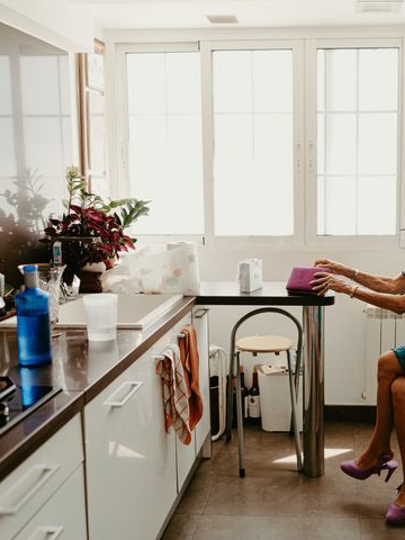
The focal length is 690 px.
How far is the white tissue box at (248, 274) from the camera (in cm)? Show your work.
Endpoints: (249, 258), (249, 293)
Physical size ≈ 15.9 cm
Apparent size = 293 - 258 = 35 px
Depth = focal length · physical size / apparent size = 690 · 15.9 / 35 = 313.5 cm
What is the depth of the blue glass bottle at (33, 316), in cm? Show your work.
Endpoints: (30, 264), (36, 367)
Physical size ≈ 27.7 cm
Apparent size = √((36 - 30)² + (367 - 264)²) = 103 px
Depth = focal length · physical size / apparent size = 690 · 27.7 / 103 = 185.6 cm
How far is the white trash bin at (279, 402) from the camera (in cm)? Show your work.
Endpoints: (278, 364), (280, 432)
Physical size ≈ 38.1 cm
Apparent size = √((280 - 278)² + (432 - 364)²) = 68 px
Depth = focal length · physical size / apparent size = 690 · 38.1 / 68 = 386.6 cm
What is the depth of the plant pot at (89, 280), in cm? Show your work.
Endpoints: (76, 275), (101, 275)
Physical size ≈ 11.2 cm
Apparent size = 101 - 76 = 25 px
Depth = focal length · physical size / apparent size = 690 · 11.2 / 25 = 309.1 cm
